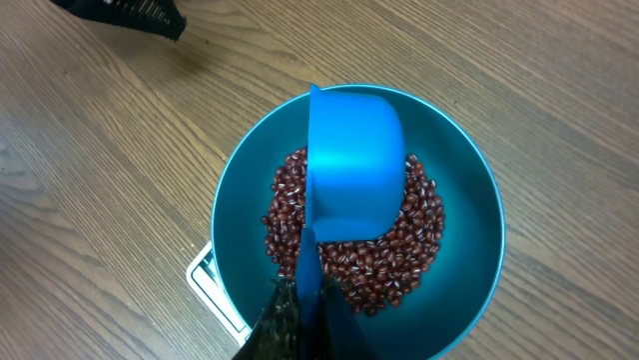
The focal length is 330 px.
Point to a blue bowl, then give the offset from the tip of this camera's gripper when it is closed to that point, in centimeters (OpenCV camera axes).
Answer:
(464,216), offset (9.6, -1.0, 11.3)

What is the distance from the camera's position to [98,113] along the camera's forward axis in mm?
349

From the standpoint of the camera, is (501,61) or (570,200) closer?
(570,200)

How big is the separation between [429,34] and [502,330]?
0.859ft

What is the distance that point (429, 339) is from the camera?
0.590ft

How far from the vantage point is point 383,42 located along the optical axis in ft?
1.01

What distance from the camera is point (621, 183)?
0.837ft

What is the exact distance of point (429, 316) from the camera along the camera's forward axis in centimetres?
20.0

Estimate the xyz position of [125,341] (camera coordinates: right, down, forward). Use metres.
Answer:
(-0.181, 0.154, 0.304)

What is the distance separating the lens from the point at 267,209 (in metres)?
0.25

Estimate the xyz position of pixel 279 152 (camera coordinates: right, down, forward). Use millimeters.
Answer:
(-27, -19, 235)

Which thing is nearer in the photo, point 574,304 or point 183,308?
point 574,304

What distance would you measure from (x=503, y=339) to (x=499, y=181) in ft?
0.41

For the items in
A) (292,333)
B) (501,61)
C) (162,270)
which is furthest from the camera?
(162,270)

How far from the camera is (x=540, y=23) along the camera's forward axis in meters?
0.29

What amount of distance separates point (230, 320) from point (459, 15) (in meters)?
0.34

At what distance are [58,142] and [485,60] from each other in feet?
1.46

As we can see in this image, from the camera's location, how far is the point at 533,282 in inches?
10.02
